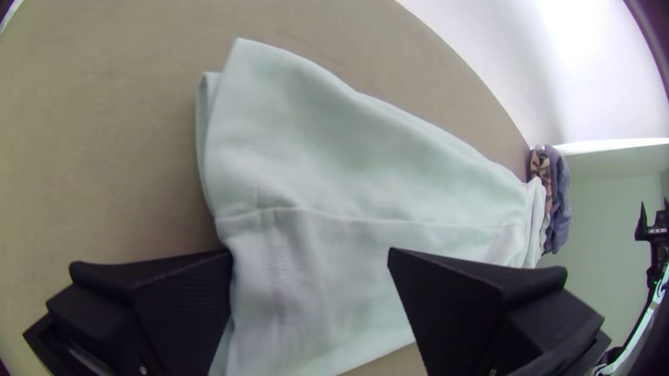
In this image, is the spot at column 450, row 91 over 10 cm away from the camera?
yes
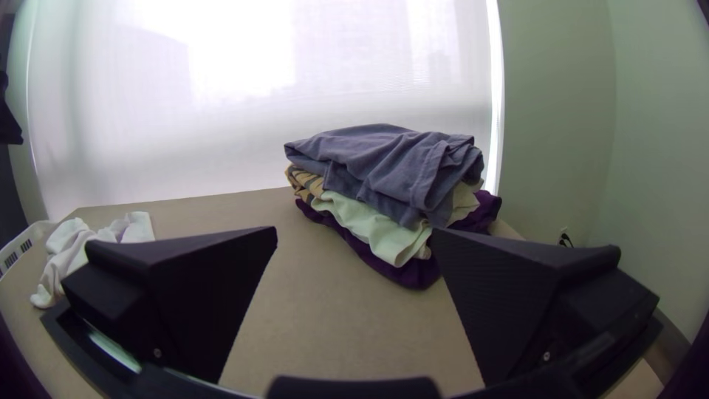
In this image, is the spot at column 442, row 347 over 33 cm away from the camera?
no
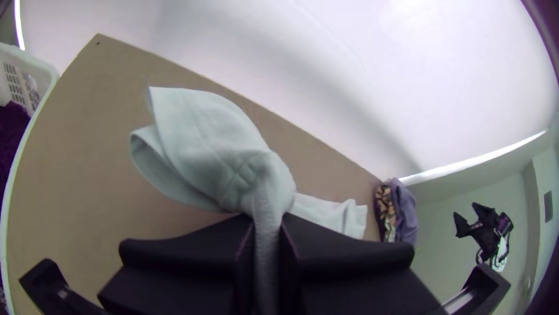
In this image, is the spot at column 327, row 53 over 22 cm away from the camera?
yes
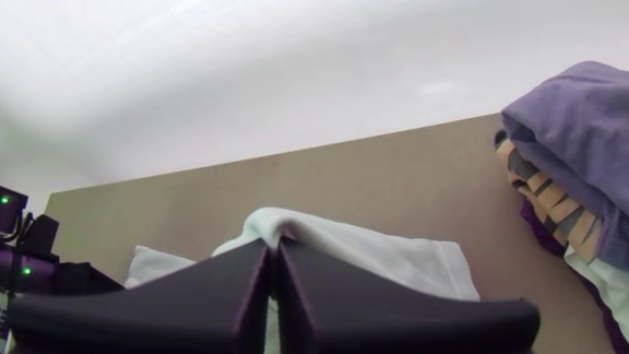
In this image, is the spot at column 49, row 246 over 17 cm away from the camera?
yes
